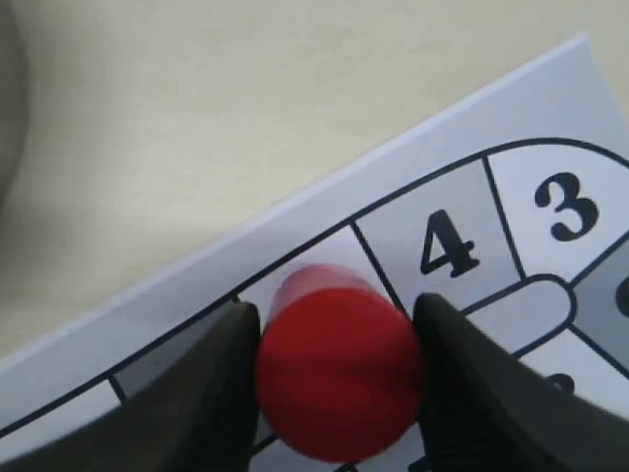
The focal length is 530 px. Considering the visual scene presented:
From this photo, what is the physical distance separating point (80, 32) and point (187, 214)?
0.235ft

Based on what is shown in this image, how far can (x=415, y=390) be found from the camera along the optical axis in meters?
0.103

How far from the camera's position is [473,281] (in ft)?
0.591

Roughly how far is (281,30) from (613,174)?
0.125 meters

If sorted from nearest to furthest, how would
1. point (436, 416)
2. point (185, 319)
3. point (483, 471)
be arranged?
point (483, 471) → point (436, 416) → point (185, 319)

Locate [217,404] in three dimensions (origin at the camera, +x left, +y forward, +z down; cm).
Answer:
(1.4, 7.9, 2.5)

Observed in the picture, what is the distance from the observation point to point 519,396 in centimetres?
7.5

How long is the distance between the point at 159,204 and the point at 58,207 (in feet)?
0.106

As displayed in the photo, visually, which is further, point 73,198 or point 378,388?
point 73,198

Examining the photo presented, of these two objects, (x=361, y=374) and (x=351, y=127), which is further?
(x=351, y=127)

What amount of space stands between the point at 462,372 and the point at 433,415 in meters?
0.023

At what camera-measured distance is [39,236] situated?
17.5 centimetres

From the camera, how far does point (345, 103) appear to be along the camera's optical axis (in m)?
0.181

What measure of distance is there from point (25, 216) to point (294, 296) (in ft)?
0.368

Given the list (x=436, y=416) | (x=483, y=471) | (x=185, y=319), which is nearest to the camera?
(x=483, y=471)

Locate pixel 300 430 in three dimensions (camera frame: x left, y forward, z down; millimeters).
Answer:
(3, 103, 37)

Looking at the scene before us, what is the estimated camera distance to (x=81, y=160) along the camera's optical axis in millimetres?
176

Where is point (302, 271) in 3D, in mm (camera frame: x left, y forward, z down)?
(4, 163, 11)

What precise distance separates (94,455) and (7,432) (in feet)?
0.448

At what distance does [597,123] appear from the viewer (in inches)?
7.26

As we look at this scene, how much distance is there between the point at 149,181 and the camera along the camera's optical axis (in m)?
0.177

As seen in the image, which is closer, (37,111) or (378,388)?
(378,388)

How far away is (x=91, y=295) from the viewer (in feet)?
0.572
